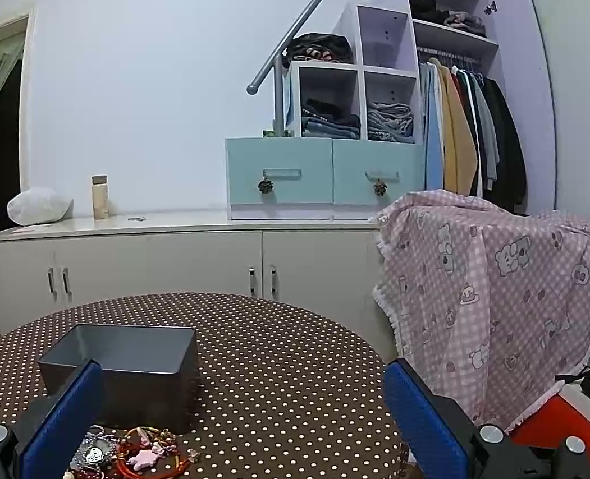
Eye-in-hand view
<question>How much more distant than the spot at pixel column 67, row 401 is the spot at pixel column 330, row 139? Answer in a sentence.</question>
<answer>The spot at pixel column 330, row 139 is farther by 112 centimetres.</answer>
<question>please estimate depth for the spot at pixel column 246, row 334
Answer in a sentence.</question>
<answer>It's 48 centimetres away.</answer>
<question>Can you tell how far the spot at pixel column 341, row 110 is from the camera? Tell me briefly.</question>
<answer>Roughly 143 centimetres.</answer>
<question>I want to know how far the spot at pixel column 399, row 59 is from the camera. Answer in a sentence.</question>
<answer>It's 131 centimetres away.</answer>
